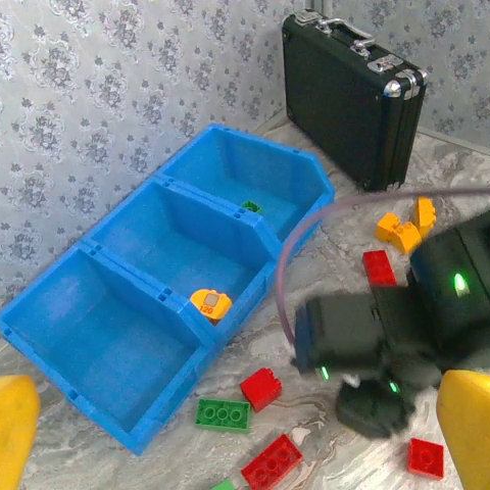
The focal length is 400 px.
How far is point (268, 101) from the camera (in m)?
0.87
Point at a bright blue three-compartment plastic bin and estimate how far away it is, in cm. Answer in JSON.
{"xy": [107, 322], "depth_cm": 60.3}
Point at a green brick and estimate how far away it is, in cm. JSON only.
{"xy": [228, 415], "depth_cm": 47.2}
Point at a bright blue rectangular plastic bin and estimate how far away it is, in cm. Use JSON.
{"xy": [120, 347], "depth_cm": 57.4}
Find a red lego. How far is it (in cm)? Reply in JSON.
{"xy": [261, 388], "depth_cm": 47.8}
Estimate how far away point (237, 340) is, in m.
0.55
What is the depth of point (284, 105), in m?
0.92
